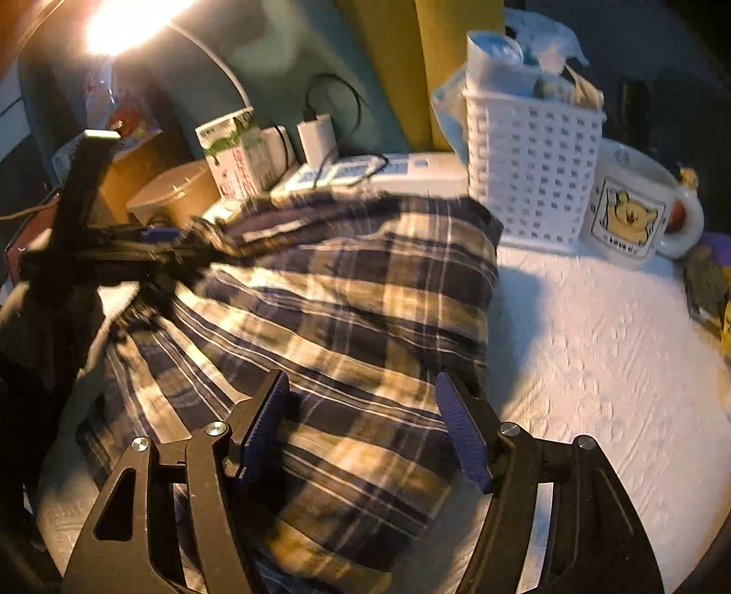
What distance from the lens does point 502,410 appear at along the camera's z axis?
4.64 inches

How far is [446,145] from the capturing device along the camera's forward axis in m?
0.266

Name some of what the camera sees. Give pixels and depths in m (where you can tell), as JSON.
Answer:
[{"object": "pants", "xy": [329, 320]}, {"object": "tabletop", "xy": [594, 365], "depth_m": 0.117}]

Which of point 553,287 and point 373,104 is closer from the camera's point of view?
point 553,287

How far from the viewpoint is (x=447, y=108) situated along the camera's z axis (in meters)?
0.158

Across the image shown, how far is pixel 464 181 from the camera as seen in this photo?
23.1cm

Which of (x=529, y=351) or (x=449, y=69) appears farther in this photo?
(x=449, y=69)

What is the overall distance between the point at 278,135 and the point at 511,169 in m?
0.278

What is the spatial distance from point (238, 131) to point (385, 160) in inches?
6.58

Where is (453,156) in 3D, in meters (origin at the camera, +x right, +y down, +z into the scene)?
(0.101, -0.156, 0.263)

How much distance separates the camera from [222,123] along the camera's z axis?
0.778ft

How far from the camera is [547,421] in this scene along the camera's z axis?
0.108m

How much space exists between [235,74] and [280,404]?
0.352 m

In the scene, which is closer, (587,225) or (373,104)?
(587,225)

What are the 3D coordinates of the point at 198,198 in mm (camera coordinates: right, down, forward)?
(-219, -138, 316)

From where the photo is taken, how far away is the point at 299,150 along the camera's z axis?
0.319 metres

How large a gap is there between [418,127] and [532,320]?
9.19 inches

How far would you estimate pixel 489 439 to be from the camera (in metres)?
0.070
